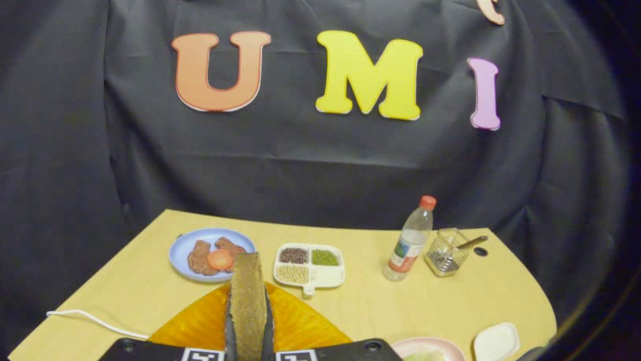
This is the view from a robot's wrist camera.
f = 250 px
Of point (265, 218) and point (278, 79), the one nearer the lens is point (278, 79).
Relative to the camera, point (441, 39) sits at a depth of 701 mm.
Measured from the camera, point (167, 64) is 615 mm away.
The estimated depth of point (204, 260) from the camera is 492 mm.
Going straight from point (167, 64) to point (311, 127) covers 528 mm.
